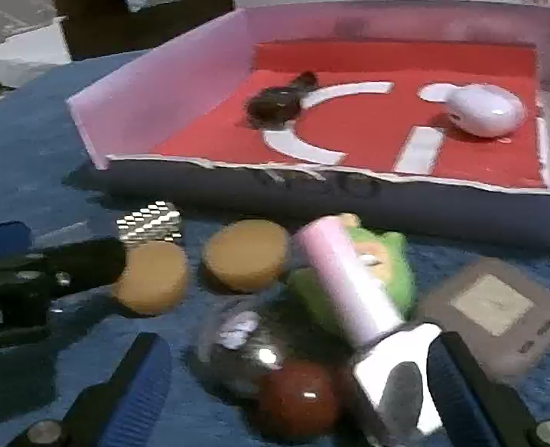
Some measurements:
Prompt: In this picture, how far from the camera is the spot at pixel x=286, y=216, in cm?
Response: It's 24.2 cm away.

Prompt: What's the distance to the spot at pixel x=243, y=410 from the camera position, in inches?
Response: I'd say 6.2 in.

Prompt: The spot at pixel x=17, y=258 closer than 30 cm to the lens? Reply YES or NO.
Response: YES

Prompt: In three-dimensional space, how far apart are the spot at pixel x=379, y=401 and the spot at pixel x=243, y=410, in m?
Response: Around 0.054 m, point to point.

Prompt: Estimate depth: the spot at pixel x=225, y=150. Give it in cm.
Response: It's about 31.6 cm away.

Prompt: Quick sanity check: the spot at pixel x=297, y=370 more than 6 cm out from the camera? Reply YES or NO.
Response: YES

